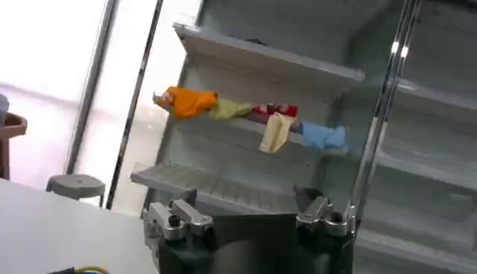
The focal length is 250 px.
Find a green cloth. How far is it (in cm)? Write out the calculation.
Position in the image: (227, 109)
Edges: (212, 109), (251, 109)
Size in pixels = 251 − 212 = 39 px
Real size ≈ 17.1 cm
Depth = focal length × real size / size in pixels = 250 × 17.1 / 39 = 109.6 cm
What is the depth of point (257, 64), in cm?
125.2
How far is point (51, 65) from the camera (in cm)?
174.3
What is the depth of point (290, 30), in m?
1.412
